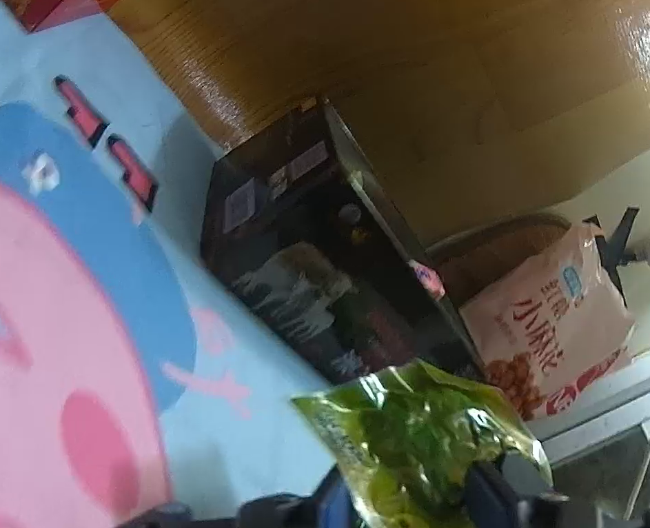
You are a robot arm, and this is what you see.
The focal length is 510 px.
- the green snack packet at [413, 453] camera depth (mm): 149
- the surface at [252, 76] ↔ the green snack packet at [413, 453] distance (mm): 300
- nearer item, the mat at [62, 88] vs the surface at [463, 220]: mat at [62, 88]
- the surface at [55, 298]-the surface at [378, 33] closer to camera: surface at [55, 298]
